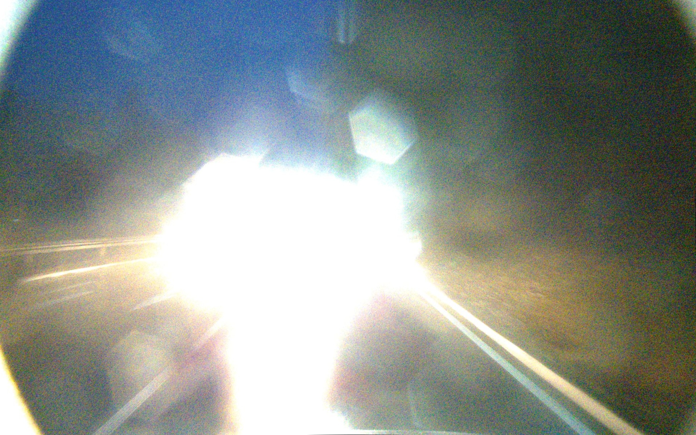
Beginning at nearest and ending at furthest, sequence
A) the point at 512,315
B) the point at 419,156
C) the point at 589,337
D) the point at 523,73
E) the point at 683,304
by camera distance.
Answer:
1. the point at 683,304
2. the point at 589,337
3. the point at 512,315
4. the point at 523,73
5. the point at 419,156

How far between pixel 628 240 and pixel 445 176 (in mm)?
22104

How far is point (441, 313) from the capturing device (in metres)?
9.90

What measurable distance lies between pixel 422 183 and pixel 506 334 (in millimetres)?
33459

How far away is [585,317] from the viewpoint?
790 cm

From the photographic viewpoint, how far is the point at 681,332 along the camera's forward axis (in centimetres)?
610

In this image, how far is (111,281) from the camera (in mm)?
19362

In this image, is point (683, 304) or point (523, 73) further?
point (523, 73)

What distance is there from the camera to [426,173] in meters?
37.4

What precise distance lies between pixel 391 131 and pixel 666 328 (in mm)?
35065

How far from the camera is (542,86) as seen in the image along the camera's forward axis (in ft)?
60.0

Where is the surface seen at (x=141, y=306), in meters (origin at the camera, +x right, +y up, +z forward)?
(-3.68, -1.52, 10.15)

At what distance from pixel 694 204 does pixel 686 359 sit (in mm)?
3755

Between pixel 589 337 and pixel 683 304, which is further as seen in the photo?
pixel 589 337

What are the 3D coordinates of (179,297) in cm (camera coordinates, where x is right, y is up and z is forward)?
(-345, -156, 1157)

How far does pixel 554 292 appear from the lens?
9522 mm

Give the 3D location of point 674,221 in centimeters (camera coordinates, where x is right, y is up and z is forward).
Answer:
(475, -11, 868)

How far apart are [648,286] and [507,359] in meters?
2.39

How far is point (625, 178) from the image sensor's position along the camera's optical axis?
1186 centimetres

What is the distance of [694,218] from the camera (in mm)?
8255

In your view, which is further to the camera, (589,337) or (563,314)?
(563,314)

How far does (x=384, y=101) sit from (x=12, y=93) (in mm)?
18031

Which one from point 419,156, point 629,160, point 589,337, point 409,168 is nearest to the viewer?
point 589,337
